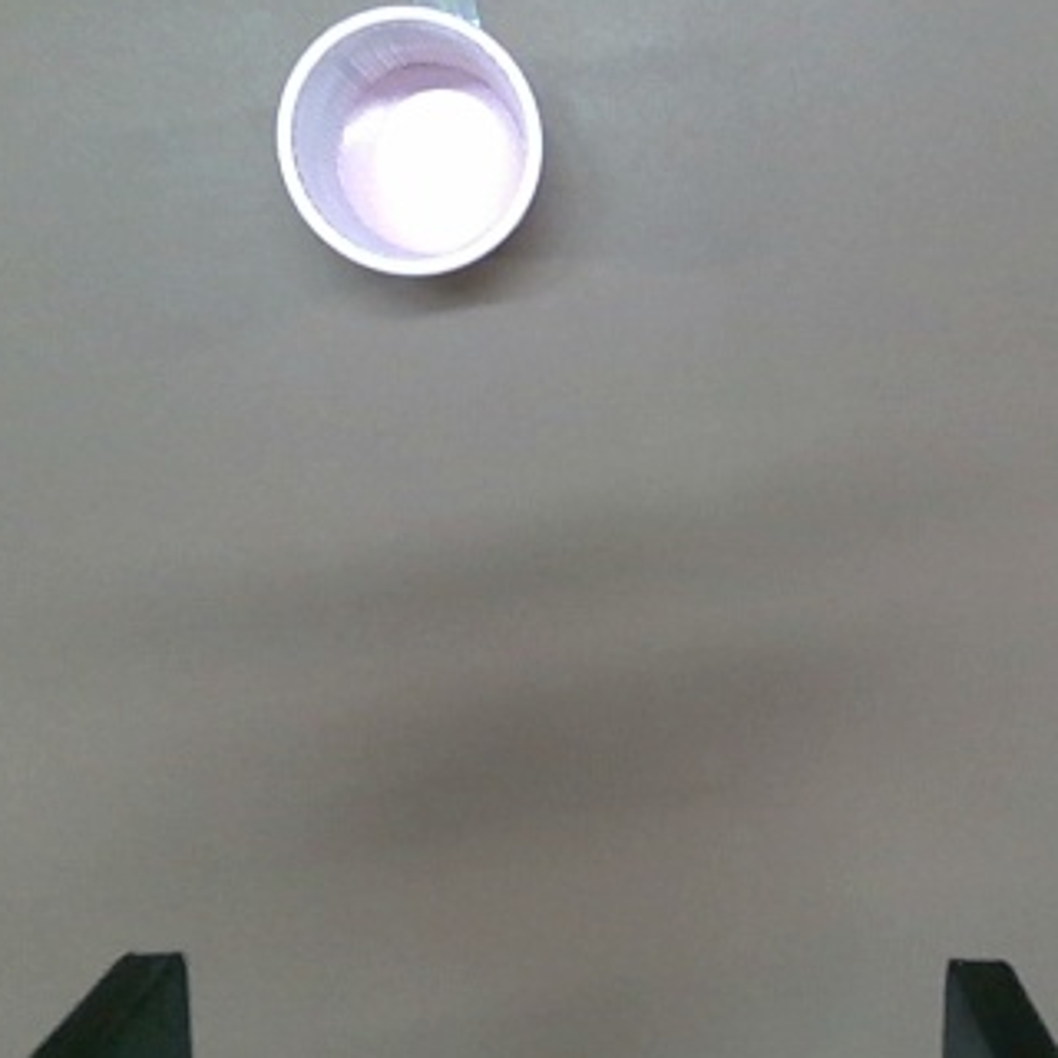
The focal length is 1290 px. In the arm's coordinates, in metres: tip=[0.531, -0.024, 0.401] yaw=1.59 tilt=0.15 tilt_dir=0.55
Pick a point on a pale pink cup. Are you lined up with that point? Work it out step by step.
Pale pink cup: pixel (414, 143)
Spot straight below the gripper: (557, 447)
Error right in the picture ≈ -0.054 m
Error up in the picture ≈ 0.130 m
Picture right, in the arm's axes = (cos(yaw), sin(yaw)) = (cos(1.59), sin(1.59)) = (-0.019, 1.000)
Picture up, in the arm's axes = (-sin(yaw), cos(yaw)) = (-1.000, -0.019)
Move = error right × picture right + error up × picture up = -0.054 × (-0.019, 1.000) + 0.130 × (-1.000, -0.019) = (-0.129, -0.056) m
Target = tip + move = (0.531, -0.024) + (-0.129, -0.056) = (0.402, -0.080) m
Length of the move = √((-0.129)² + (-0.056)²) = 0.141 m
Lined up (within 0.02 m)? 0.141 ≥ 0.02, so no
